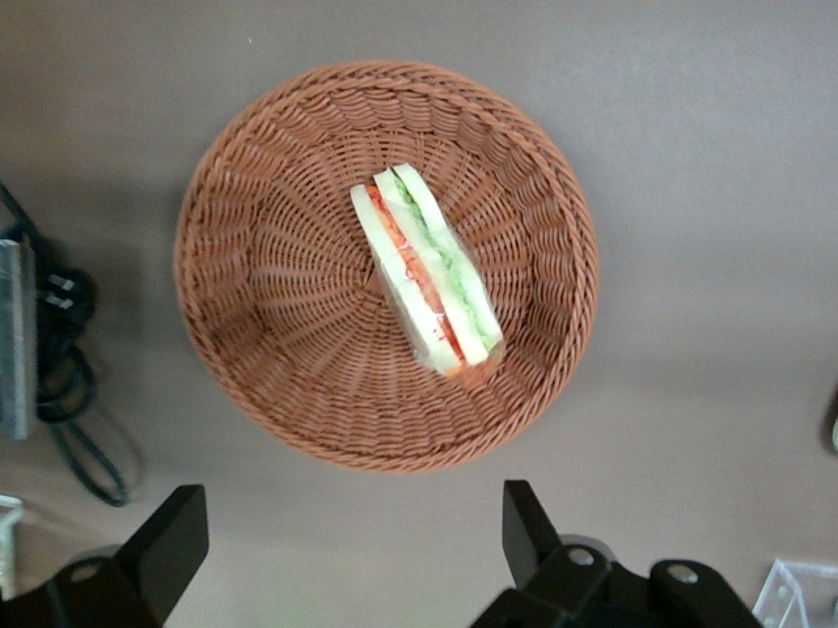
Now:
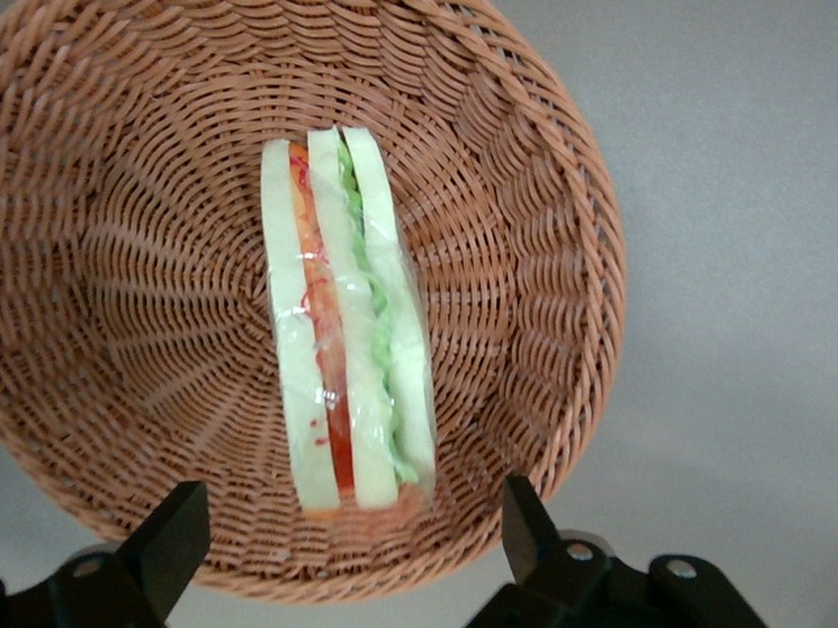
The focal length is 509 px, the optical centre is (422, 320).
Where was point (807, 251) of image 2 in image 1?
[714, 147]
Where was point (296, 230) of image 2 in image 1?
[388, 236]
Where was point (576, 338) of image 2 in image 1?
[569, 250]
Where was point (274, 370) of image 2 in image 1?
[388, 328]
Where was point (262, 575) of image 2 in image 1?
[418, 454]
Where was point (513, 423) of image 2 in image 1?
[548, 314]
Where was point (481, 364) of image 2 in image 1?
[517, 285]
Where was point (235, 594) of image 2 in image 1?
[405, 470]
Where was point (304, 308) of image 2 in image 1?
[408, 276]
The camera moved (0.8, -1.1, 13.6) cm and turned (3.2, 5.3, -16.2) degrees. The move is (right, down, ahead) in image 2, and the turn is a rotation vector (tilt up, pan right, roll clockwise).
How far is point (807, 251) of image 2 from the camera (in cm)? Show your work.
Same point in image 1: (714, 147)
Lens distortion: small
Corrected for the turn = (714, 147) rotated by (-3.2, -5.3, 16.2) degrees = (682, 261)
Parallax in x = 682 − 807 = -125 px
Pixels from centre = 682 − 422 = 260 px
Depth = (focal length × move right − pixels from centre × move ahead) / parallax = (509 × 0.8 − 260 × 13.6) / (-125) = (407.2 − 3536) / (-125) = -3128.8 / (-125) = 25.0 cm
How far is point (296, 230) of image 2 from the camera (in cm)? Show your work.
Same point in image 1: (388, 236)
Lens distortion: small
Corrected for the turn = (388, 236) rotated by (-3.2, -5.3, 16.2) degrees = (362, 251)
Parallax in x = 362 − 296 = 66 px
Pixels from centre = 362 − 422 = -60 px
Depth = (focal length × move right − pixels from centre × move ahead) / parallax = (509 × 0.8 − (-60) × 13.6) / 66 = (407.2 − (-816)) / 66 = 1223.2 / 66 = 18.5 cm
